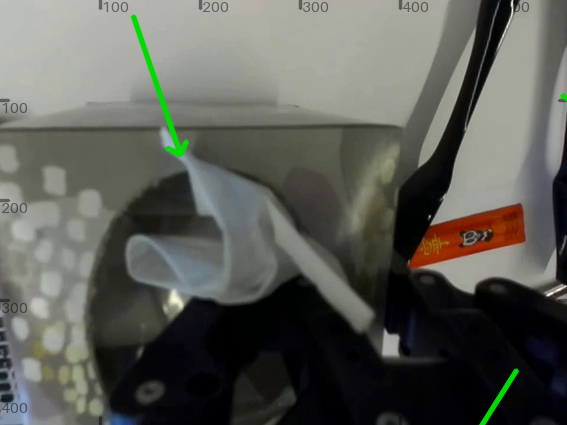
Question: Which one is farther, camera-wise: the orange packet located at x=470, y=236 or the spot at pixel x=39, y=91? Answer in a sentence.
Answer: I think the orange packet located at x=470, y=236.

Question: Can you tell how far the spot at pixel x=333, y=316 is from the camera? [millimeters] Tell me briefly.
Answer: 105 millimetres from the camera.

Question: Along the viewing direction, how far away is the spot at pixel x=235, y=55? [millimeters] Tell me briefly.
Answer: Roughly 250 millimetres.

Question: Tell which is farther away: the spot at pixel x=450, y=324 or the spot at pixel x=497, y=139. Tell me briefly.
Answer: Farther: the spot at pixel x=497, y=139

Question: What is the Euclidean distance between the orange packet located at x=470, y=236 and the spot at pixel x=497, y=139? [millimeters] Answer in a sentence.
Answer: The distance is about 67 millimetres.

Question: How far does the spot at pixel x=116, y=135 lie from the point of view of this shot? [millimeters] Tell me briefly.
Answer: Close to 115 millimetres.

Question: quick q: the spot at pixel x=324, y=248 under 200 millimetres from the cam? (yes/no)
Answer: Yes

